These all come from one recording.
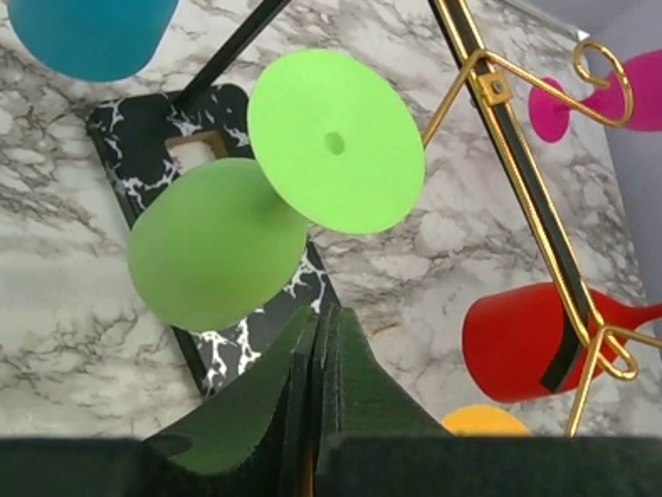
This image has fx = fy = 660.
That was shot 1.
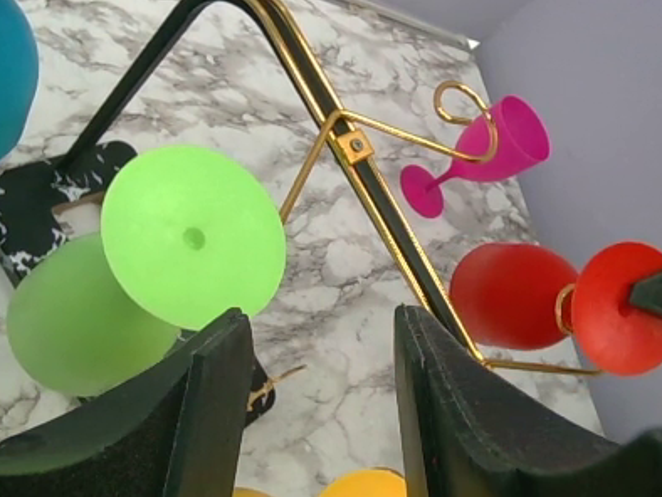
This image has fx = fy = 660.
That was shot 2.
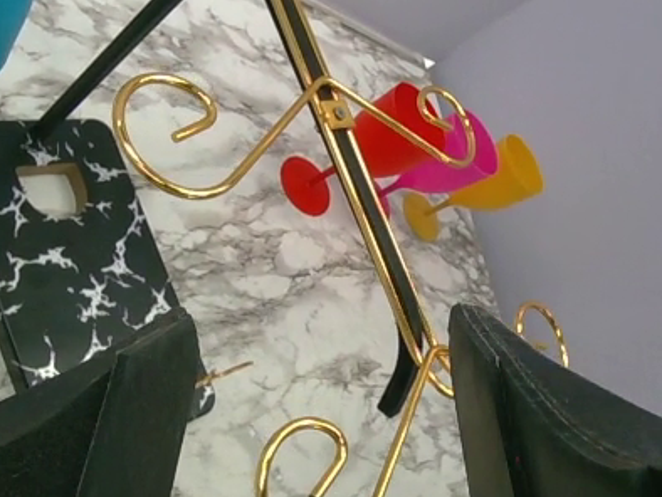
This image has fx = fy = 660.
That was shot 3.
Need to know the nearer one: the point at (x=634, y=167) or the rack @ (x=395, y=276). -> The rack @ (x=395, y=276)
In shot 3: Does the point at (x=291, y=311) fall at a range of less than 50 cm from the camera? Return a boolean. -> False
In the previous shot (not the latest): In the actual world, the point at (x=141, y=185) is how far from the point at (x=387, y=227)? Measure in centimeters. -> 12.9 cm
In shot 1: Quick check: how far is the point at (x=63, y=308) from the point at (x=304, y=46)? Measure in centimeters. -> 35.5 cm
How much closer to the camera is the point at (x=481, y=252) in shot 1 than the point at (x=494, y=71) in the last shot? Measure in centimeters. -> 34.9 cm
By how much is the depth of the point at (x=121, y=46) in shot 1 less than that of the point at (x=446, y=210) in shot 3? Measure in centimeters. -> 61.5 cm
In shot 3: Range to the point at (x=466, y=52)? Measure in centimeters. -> 110.7 cm
